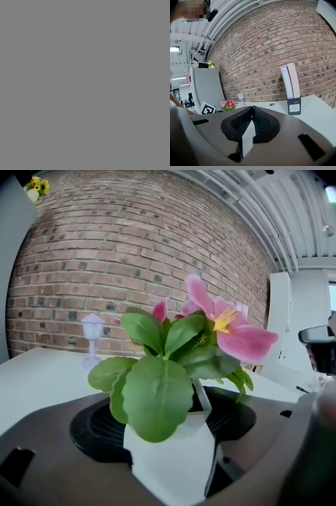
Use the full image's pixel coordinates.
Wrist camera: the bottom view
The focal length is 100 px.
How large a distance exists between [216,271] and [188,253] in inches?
9.42

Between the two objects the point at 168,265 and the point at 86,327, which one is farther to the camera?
the point at 168,265

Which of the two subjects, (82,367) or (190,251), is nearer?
(82,367)

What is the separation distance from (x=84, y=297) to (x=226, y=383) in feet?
2.316

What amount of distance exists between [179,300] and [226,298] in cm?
41.3

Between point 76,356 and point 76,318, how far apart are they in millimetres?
173

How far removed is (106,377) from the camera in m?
0.071

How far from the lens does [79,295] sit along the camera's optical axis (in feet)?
1.071

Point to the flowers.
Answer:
(170, 361)

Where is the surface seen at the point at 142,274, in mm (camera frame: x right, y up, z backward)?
(-122, 302, -415)

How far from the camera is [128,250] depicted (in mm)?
362

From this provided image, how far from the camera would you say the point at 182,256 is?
465mm

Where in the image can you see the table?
(14,386)

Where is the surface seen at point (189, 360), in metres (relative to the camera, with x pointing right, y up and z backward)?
(0.018, -0.019, -0.082)

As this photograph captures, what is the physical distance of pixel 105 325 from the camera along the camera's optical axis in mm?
401

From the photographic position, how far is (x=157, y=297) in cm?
46.7

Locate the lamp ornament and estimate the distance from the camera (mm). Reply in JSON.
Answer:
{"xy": [93, 341], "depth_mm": 285}

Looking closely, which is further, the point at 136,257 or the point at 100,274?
the point at 136,257

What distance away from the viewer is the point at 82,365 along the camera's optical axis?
0.930ft

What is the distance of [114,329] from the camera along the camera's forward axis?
1.384 ft
